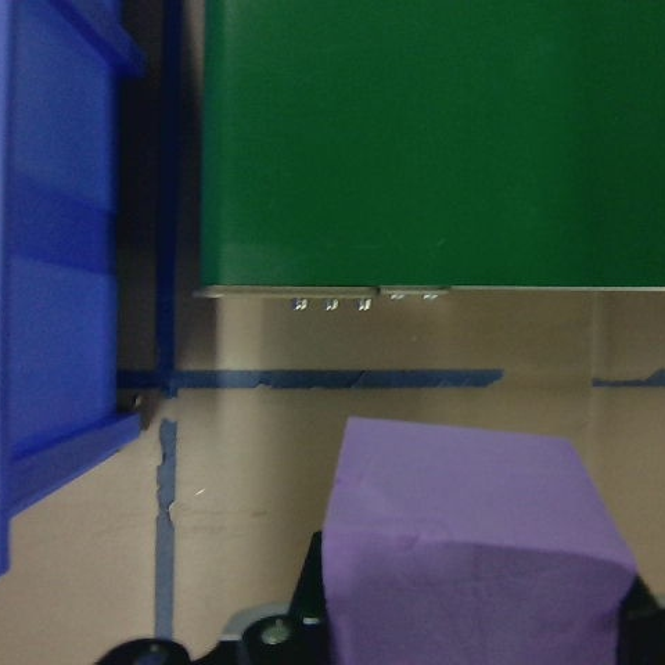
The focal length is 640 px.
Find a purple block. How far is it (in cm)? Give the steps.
Position in the image: (477, 550)
Endpoints: (323, 541), (622, 541)
Apparent size = 622 - 323 = 299 px
Actual size: about 5.8 cm
Distance from the camera = focal length * actual size / apparent size = 640 * 5.8 / 299 = 12.4 cm
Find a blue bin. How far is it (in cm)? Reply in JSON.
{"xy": [49, 58], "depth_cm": 25.0}
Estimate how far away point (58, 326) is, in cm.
26.8
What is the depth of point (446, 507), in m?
0.127
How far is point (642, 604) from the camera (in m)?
0.116
